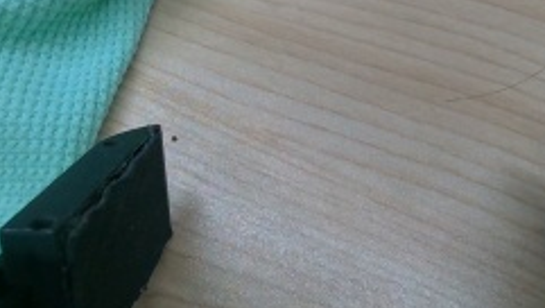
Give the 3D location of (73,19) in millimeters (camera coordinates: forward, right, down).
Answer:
(122, -48, -33)

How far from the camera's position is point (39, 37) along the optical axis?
0.121 m

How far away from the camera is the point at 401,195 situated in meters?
0.103

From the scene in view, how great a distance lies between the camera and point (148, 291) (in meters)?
0.100

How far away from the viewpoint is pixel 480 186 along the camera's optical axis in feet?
0.336

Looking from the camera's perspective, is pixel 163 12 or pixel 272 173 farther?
pixel 163 12

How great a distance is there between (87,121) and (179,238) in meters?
0.031

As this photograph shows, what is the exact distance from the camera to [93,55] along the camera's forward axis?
12.1 cm

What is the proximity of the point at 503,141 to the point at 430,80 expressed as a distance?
0.022m

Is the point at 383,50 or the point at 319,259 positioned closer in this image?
the point at 319,259

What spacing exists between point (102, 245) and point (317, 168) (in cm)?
5.1

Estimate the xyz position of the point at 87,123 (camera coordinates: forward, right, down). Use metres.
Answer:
(0.104, -0.038, -0.006)

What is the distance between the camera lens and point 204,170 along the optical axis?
11.0cm

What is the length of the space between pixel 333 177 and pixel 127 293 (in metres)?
0.048

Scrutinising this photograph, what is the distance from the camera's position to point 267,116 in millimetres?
114

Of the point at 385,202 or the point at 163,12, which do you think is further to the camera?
the point at 163,12

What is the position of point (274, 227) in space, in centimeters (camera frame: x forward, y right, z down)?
(10.3, 0.1, 1.5)

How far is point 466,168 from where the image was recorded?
0.342 feet

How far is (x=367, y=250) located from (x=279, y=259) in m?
0.018

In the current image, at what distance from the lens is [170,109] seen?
4.63 inches

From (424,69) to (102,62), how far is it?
0.078 metres
